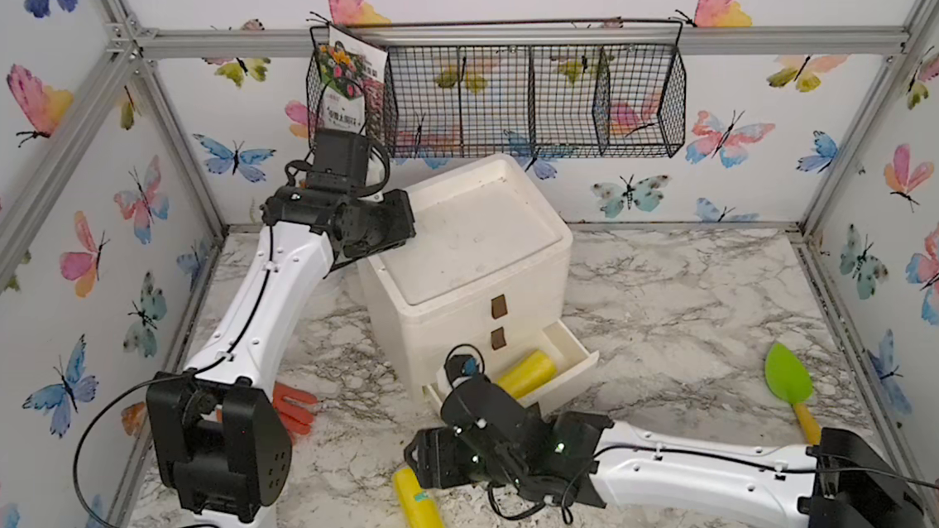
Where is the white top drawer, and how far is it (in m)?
(497, 303), 0.855 m
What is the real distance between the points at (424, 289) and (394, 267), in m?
0.058
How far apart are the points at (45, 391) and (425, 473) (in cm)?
51.6
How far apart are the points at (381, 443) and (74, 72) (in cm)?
69.2
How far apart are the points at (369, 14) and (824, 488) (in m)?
0.854
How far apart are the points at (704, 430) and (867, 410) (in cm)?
28.1
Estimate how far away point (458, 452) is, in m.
0.694
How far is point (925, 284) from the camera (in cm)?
94.7
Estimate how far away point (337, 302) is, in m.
1.123
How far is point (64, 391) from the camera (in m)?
0.855
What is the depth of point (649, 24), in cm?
95.3
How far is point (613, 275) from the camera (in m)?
1.157
